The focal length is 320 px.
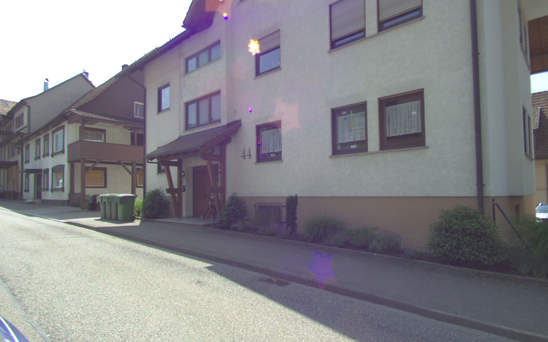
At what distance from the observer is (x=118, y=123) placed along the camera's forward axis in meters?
20.3

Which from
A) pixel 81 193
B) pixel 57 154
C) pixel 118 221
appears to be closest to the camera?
pixel 118 221

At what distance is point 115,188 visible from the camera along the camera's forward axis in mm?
22938

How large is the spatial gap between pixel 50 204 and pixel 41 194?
2997 mm

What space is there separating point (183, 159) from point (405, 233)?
7.58 m

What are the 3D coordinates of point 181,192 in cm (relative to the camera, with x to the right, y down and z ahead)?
(-377, 86, 1292)

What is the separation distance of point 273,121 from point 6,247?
25.7 feet

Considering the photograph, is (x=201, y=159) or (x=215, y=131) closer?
(x=201, y=159)

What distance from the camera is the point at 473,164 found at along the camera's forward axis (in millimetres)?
6440

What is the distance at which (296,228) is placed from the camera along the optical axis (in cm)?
859

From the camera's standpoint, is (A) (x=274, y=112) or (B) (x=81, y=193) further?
(B) (x=81, y=193)

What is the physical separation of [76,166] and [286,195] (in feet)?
59.1

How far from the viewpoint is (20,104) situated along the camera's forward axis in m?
31.1

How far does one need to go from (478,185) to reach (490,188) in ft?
0.66

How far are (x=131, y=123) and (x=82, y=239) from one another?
1380cm

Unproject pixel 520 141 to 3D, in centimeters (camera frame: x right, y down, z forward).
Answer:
(605, -70, 803)

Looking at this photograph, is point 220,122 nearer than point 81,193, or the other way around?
point 220,122

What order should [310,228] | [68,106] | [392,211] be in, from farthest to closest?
[68,106], [310,228], [392,211]

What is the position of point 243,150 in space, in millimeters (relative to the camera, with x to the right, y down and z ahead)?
(-1066, -698, 10970)

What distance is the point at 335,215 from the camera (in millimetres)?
8447

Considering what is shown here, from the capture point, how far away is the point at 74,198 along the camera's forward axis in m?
19.9

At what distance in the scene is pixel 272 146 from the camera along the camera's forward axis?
10311 mm

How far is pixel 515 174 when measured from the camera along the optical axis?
8.00 metres
